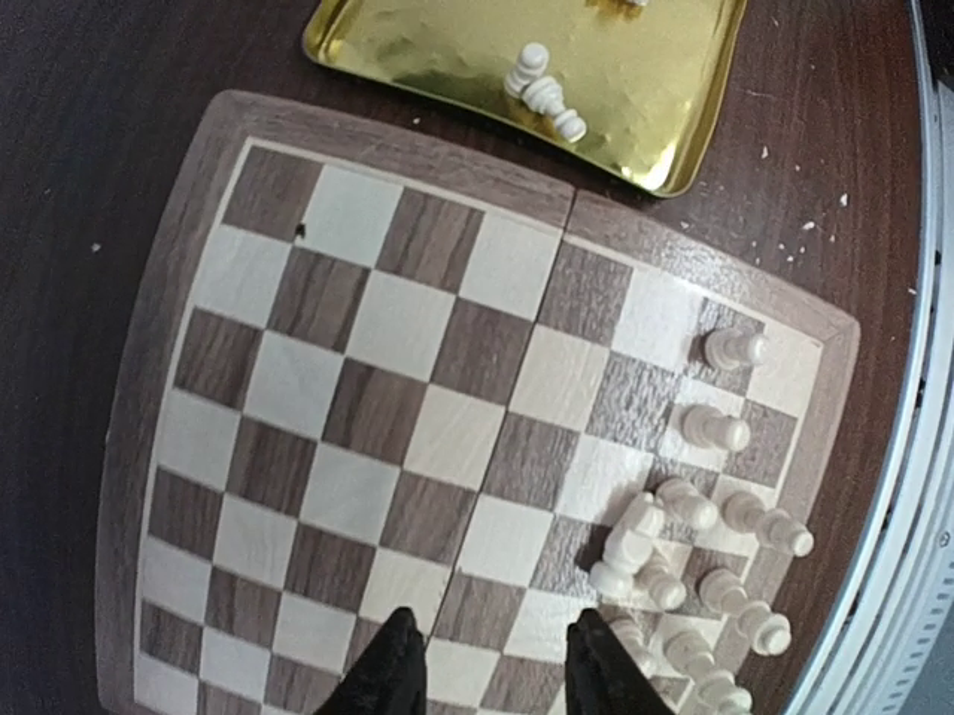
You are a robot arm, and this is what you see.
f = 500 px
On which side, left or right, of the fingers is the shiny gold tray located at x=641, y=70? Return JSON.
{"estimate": "right"}
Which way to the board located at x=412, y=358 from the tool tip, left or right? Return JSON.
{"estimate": "left"}
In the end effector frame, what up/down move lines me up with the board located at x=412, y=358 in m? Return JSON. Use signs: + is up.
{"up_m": 0.023}
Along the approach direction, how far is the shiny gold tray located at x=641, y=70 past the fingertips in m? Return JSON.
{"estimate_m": 0.169}
